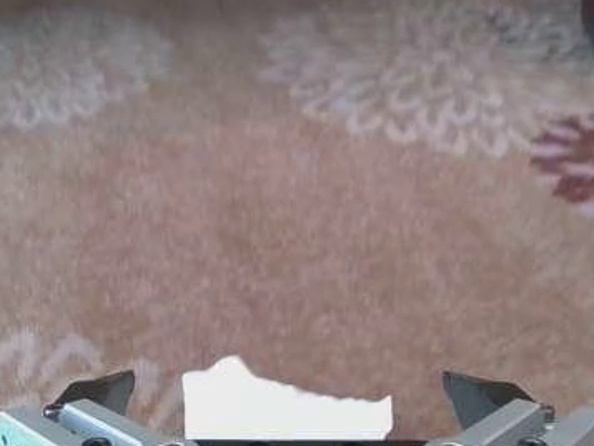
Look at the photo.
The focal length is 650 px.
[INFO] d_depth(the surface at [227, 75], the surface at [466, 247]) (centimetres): 23
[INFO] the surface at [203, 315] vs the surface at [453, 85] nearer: surface at [203, 315]
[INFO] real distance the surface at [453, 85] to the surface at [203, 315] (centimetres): 44
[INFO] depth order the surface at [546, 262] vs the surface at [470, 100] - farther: surface at [470, 100]
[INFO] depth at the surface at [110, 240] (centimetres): 52
